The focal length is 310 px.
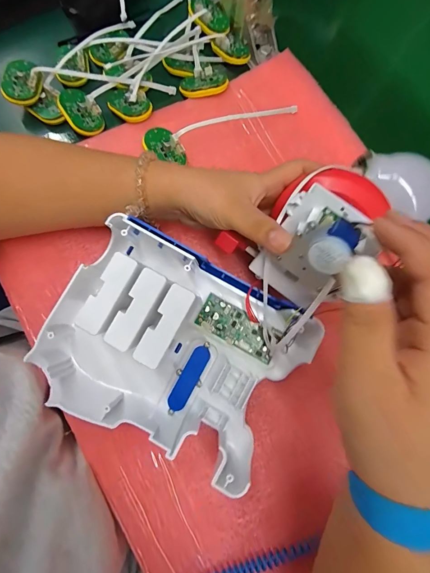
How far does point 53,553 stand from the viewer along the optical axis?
202mm

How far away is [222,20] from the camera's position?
34.5cm

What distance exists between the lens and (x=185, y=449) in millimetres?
268

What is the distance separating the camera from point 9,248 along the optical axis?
0.283m

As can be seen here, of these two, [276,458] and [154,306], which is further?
[276,458]

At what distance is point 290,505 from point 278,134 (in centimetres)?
35.9

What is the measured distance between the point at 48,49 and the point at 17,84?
12.7 centimetres

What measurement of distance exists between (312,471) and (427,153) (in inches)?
38.14

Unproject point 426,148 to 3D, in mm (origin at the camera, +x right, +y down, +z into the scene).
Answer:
(607, -403, 869)

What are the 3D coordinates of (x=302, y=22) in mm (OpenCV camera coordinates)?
(140, -427, 465)

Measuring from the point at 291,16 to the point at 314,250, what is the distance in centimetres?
49.9

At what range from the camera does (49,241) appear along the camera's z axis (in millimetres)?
288

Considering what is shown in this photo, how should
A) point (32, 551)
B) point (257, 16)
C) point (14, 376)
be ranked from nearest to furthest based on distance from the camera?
1. point (32, 551)
2. point (14, 376)
3. point (257, 16)

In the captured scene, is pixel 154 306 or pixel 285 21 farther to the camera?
pixel 285 21

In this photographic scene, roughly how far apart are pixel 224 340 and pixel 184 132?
20.4 cm

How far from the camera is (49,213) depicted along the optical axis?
0.274 meters

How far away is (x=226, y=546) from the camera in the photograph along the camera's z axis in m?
0.256

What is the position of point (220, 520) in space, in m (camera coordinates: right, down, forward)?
(0.004, 0.175, 0.259)

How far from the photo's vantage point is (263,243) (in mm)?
209

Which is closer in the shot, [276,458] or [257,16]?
[276,458]

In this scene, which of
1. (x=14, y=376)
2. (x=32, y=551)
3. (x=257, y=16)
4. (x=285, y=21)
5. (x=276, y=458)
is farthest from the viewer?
(x=285, y=21)

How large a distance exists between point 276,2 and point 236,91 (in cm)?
23.5

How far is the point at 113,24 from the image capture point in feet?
1.112
